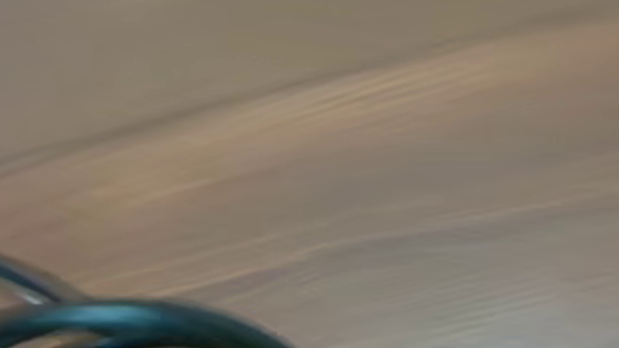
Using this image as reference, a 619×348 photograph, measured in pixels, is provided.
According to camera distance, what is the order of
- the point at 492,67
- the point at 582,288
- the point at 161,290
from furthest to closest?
the point at 492,67 → the point at 161,290 → the point at 582,288

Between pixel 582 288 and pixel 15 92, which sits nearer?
pixel 582 288

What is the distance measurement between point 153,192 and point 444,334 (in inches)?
9.38

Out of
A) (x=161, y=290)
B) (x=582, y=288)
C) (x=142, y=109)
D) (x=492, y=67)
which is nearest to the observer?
(x=582, y=288)

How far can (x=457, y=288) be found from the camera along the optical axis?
390 millimetres

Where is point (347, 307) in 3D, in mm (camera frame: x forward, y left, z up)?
(402, -23, -79)

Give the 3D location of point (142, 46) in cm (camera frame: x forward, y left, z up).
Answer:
(49.0, 11.7, 9.1)

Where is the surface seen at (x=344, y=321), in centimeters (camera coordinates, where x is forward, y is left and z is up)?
(39.7, -2.2, -8.7)

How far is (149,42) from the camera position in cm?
48.7

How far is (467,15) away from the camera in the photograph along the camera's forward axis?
19.63 inches

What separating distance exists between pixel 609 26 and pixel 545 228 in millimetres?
181

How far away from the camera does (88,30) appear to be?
0.474 meters

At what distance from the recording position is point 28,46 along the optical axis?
1.574 ft

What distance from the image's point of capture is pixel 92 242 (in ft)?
1.593

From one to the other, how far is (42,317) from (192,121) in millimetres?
177

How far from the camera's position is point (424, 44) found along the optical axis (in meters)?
0.515

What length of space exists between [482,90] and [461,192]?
0.291 feet

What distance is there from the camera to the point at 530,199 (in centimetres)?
41.2

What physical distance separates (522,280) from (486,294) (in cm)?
2.2

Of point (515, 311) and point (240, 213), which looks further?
point (240, 213)

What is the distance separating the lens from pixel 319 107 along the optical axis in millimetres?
507

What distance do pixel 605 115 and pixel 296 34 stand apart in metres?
0.222

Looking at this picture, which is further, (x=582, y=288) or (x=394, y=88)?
(x=394, y=88)
